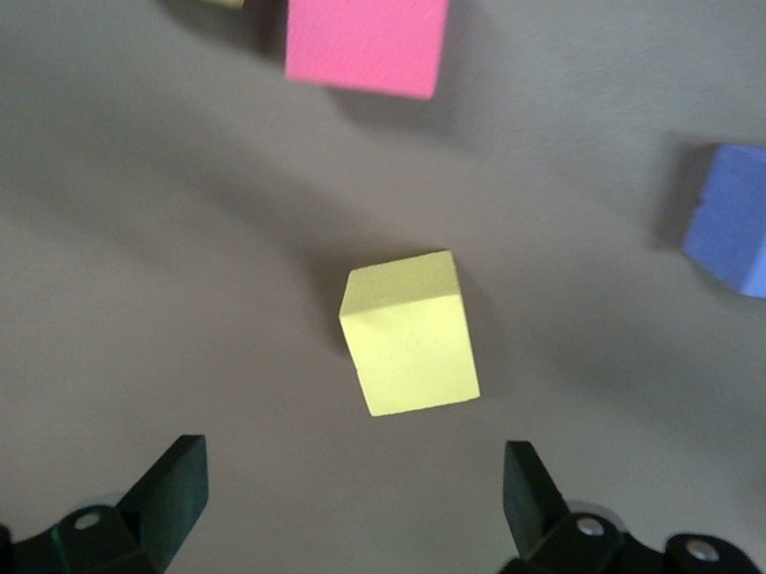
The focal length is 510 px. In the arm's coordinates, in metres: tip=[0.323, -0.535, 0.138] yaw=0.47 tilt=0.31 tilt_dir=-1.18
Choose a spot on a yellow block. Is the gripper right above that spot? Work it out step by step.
Yellow block: pixel (403, 314)
Going straight down, the gripper lands at: (371, 331)
Gap right in the picture ≈ 0.016 m
Gap up in the picture ≈ 0.009 m
Picture right, in the arm's axes = (cos(yaw), sin(yaw)) = (cos(0.47), sin(0.47)) = (0.892, 0.453)
Picture up, in the arm's axes = (-sin(yaw), cos(yaw)) = (-0.453, 0.892)
Move = gap right * picture right + gap up * picture up = 0.016 * (0.892, 0.453) + 0.009 * (-0.453, 0.892) = (0.010, 0.015) m
Goal = tip + move = (0.323, -0.535) + (0.010, 0.015) = (0.333, -0.520) m
Length of the move = sqrt(0.010^2 + 0.015^2) = 0.018 m
Lined up (within 0.02 m)? 0.018 < 0.02, so yes
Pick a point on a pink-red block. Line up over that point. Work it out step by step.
Pink-red block: pixel (367, 13)
Going straight down, the gripper lands at: (371, 331)
Gap right in the picture ≈ 0.003 m
Gap up in the picture ≈ 0.138 m
Picture right, in the arm's axes = (cos(yaw), sin(yaw)) = (cos(0.47), sin(0.47)) = (0.892, 0.453)
Picture up, in the arm's axes = (-sin(yaw), cos(yaw)) = (-0.453, 0.892)
Move = gap right * picture right + gap up * picture up = 0.003 * (0.892, 0.453) + 0.138 * (-0.453, 0.892) = (-0.060, 0.124) m
Goal = tip + move = (0.323, -0.535) + (-0.060, 0.124) = (0.263, -0.411) m
Length of the move = sqrt((-0.060)^2 + 0.124^2) = 0.138 m
Lined up before moving (within 0.02 m)? 0.138 >= 0.02, so no
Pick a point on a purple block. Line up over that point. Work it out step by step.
Purple block: pixel (745, 229)
Going straight down, the gripper lands at: (371, 331)
Gap right in the picture ≈ 0.179 m
Gap up in the picture ≈ 0.045 m
Picture right, in the arm's axes = (cos(yaw), sin(yaw)) = (cos(0.47), sin(0.47)) = (0.892, 0.453)
Picture up, in the arm's axes = (-sin(yaw), cos(yaw)) = (-0.453, 0.892)
Move = gap right * picture right + gap up * picture up = 0.179 * (0.892, 0.453) + 0.045 * (-0.453, 0.892) = (0.139, 0.121) m
Goal = tip + move = (0.323, -0.535) + (0.139, 0.121) = (0.462, -0.414) m
Length of the move = sqrt(0.139^2 + 0.121^2) = 0.184 m
Lined up before moving (within 0.02 m)? 0.184 >= 0.02, so no
